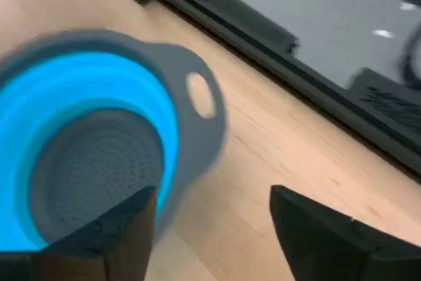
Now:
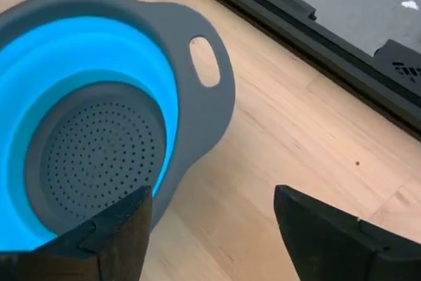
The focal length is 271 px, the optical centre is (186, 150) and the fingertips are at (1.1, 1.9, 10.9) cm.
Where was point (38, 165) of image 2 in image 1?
[43, 185]
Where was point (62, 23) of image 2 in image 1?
[70, 58]
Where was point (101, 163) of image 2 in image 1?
[103, 182]
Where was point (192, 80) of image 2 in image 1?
[188, 109]
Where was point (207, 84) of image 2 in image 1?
[201, 112]
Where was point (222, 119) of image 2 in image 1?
[215, 143]
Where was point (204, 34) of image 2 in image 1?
[199, 71]
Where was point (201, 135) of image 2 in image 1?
[199, 159]
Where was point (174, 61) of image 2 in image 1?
[172, 92]
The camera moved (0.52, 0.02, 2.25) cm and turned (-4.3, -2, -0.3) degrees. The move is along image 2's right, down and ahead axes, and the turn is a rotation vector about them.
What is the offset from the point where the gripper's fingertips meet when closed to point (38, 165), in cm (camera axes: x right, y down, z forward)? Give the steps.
In image 1: (43, 185)
Lens distortion: small
Corrected for the turn = (43, 185) rotated by (4.3, 2, 0.3) degrees = (56, 163)
Shift in x = 56 − 38 = 18 px
Pixels from centre = 56 − 186 = -130 px
Depth = (focal length × move right − pixels from centre × move ahead) / shift = (271 × 0.52 − (-130) × 2.25) / 18 = (140.92 − (-292.5)) / 18 = 433.42 / 18 = 24.1 cm
Right of the camera = (x − centre x) × depth / focal length = (38 − 186) × 24.1 / 271 = -13.2 cm
Down from the camera = (y − centre y) × depth / focal length = (165 − 150) × 24.1 / 271 = 1.3 cm
From the fingertips = (right, down, depth) − fingertips = (-13.2, 1.3, 24.1) − (1.1, 1.9, 10.9) = (-14.3, -0.6, 13.2) cm
Is that point where the fingertips would close? no
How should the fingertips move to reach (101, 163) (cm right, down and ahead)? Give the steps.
In image 1: (103, 182)
Lens distortion: small
Corrected for the turn = (103, 182) rotated by (4.3, 2, 0.3) degrees = (114, 161)
Shift in x = 114 − 101 = 13 px
Pixels from centre = 114 − 186 = -72 px
Depth = (focal length × move right − pixels from centre × move ahead) / shift = (271 × 0.52 − (-72) × 2.25) / 13 = (140.92 − (-162)) / 13 = 302.92 / 13 = 23.3 cm
Right of the camera = (x − centre x) × depth / focal length = (101 − 186) × 23.3 / 271 = -7.3 cm
Down from the camera = (y − centre y) × depth / focal length = (163 − 150) × 23.3 / 271 = 1.1 cm
From the fingertips = (right, down, depth) − fingertips = (-7.3, 1.1, 23.3) − (1.1, 1.9, 10.9) = (-8.4, -0.8, 12.4) cm
Is that point where the fingertips would close? no
